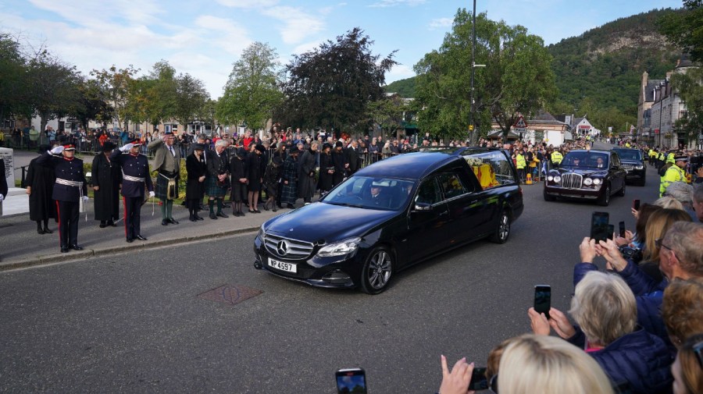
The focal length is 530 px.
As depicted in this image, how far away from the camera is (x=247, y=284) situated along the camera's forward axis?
7.25 meters

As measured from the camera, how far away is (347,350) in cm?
506

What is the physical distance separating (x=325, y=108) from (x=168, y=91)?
1894 cm

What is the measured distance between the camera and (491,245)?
32.9ft

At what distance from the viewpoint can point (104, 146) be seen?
10.4m

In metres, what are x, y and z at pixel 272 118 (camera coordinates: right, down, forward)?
(-7.25, -7.22, 48.59)

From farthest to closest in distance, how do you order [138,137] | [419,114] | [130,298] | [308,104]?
[419,114] → [308,104] → [138,137] → [130,298]

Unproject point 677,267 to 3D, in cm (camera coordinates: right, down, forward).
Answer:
(208, 45, 339)

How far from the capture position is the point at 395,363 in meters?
4.77

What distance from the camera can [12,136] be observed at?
3572 centimetres

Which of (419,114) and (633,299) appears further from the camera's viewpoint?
(419,114)

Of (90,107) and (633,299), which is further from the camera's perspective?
(90,107)

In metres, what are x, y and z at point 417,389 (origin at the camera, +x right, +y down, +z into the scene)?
(0.53, 1.56, 4.30)

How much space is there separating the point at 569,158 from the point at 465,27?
122ft

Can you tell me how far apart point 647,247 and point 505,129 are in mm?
56551

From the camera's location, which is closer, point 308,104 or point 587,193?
point 587,193

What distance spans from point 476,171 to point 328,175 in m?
7.36

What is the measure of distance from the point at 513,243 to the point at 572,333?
24.3 feet

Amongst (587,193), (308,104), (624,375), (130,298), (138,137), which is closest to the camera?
(624,375)

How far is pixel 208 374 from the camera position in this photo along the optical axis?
4516mm

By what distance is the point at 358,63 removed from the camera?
144ft

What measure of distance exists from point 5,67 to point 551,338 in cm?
3775

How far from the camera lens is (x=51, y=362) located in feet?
15.5
